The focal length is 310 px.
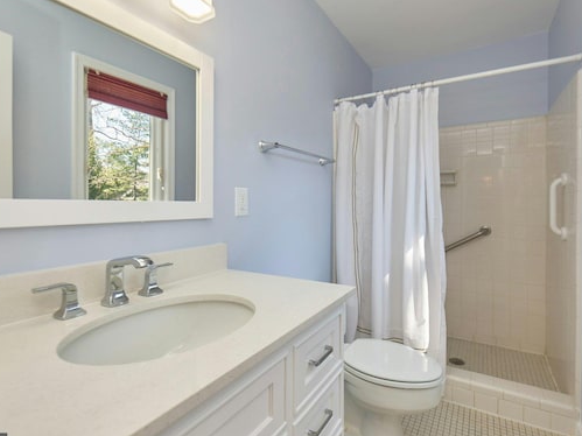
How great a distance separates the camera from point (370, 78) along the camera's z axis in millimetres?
2777

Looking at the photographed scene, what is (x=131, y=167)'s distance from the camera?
970 millimetres

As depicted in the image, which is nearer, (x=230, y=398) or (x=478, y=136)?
(x=230, y=398)

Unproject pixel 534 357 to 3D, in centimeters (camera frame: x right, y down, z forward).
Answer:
(175, 100, 221)

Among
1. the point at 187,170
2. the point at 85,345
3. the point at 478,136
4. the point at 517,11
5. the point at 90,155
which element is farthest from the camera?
the point at 478,136

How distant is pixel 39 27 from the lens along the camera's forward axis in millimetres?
766

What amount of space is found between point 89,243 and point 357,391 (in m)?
1.22

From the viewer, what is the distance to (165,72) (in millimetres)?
1053

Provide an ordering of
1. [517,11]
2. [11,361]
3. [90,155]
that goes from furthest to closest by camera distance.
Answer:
[517,11], [90,155], [11,361]

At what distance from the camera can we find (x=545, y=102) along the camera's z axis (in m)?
2.21

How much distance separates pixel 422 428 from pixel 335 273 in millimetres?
928

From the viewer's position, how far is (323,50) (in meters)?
2.01

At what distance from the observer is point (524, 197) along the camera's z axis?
227 cm

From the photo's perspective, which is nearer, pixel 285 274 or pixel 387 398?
pixel 387 398

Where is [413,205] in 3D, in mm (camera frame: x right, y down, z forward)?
(701, -71, 1758)

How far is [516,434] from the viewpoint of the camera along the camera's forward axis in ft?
5.01

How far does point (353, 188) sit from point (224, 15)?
3.94 ft

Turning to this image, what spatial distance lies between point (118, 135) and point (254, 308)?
65 centimetres

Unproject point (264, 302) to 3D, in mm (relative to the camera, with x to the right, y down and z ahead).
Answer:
(-72, 229, 856)

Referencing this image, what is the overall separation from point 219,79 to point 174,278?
777 millimetres

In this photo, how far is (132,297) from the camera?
0.90 meters

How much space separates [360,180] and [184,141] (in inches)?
47.8

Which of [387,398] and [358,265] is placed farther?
[358,265]
